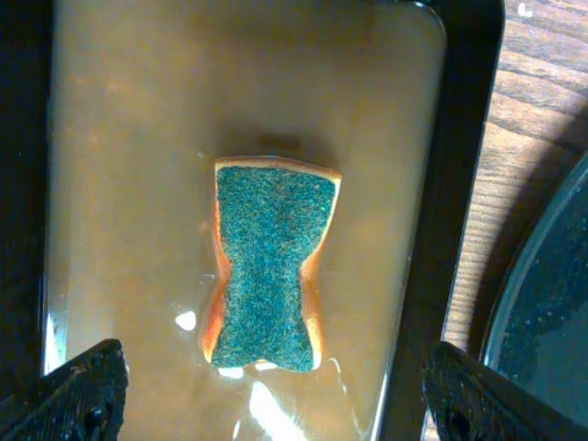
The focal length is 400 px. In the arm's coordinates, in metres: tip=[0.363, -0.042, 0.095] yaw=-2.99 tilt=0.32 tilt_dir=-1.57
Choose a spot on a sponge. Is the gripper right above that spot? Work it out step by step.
Sponge: pixel (267, 265)
Where the gripper would land: (266, 278)
Error right in the picture ≈ 0.000 m
Error up in the picture ≈ 0.006 m
Picture right, in the arm's axes = (cos(yaw), sin(yaw)) = (cos(-2.99), sin(-2.99)) = (-0.989, -0.151)
Picture up, in the arm's axes = (-sin(yaw), cos(yaw)) = (0.151, -0.989)
Move = error right * picture right + error up * picture up = 0.000 * (-0.989, -0.151) + 0.006 * (0.151, -0.989) = (0.001, -0.006) m
New position = tip + move = (0.363, -0.042) + (0.001, -0.006) = (0.364, -0.048) m
Distance to move = sqrt(0.001^2 + (-0.006)^2) = 0.006 m
Lined up (within 0.02 m)? 0.006 < 0.02, so yes
